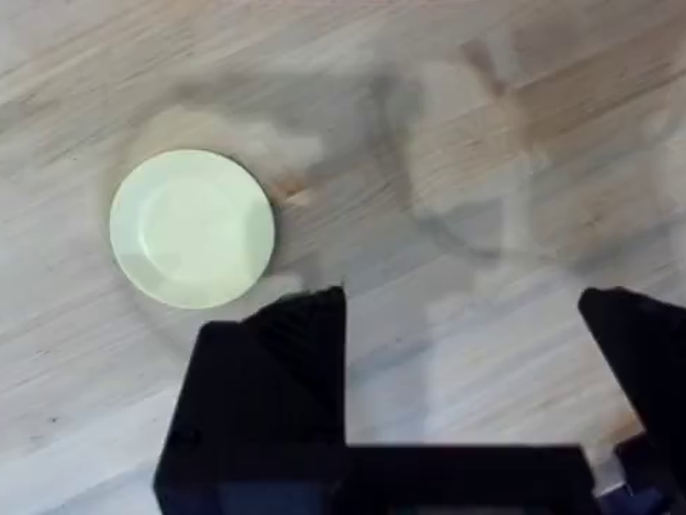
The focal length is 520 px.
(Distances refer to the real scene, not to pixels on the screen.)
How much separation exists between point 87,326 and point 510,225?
1.086 feet

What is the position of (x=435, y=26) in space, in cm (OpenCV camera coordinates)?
(6.6, -16.5, 37.4)

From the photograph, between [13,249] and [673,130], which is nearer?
[13,249]

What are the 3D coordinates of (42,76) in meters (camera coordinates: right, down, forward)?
(-0.203, -0.122, 0.353)

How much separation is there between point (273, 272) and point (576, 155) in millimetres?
250

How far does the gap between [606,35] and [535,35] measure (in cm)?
5.6

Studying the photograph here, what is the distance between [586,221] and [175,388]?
0.350 meters

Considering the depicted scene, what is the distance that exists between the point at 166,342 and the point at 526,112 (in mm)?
323

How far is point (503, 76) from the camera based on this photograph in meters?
0.385

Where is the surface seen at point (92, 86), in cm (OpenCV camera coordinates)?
(-17.1, -11.7, 35.8)

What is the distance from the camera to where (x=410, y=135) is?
0.386m

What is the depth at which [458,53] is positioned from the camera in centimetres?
37.9

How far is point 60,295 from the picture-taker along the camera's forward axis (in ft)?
1.251

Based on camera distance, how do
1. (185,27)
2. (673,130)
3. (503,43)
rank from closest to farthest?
(185,27)
(503,43)
(673,130)

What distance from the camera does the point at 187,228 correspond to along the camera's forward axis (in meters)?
0.377

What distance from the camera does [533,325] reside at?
0.425 m

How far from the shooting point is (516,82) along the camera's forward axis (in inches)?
15.23

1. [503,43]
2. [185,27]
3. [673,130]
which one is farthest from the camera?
[673,130]

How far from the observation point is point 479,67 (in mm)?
382

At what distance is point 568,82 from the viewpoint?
39.1 cm

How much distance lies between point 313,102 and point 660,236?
0.982 feet

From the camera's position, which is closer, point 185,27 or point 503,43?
point 185,27

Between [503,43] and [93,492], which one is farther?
[93,492]
